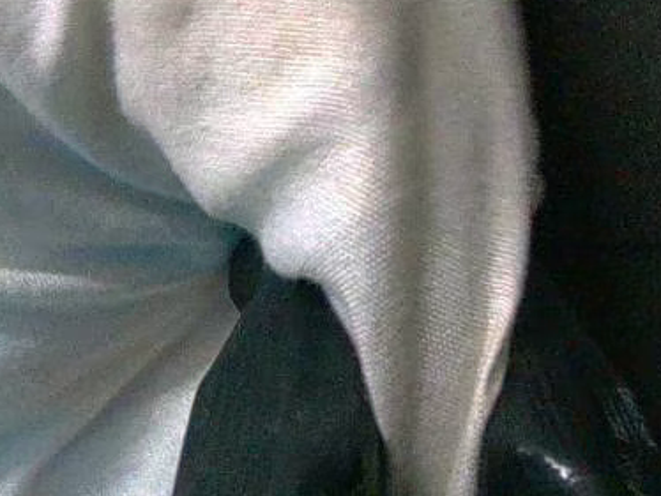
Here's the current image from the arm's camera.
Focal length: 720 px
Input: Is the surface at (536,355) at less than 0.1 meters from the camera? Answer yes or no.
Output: Yes.
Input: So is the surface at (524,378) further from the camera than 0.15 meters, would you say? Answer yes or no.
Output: No.
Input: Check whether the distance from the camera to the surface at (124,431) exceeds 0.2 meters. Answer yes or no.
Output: No.
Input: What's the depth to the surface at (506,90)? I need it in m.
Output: 0.067 meters.
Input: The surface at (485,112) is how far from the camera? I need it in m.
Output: 0.064 meters.
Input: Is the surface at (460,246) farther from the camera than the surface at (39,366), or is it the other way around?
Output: The surface at (39,366).
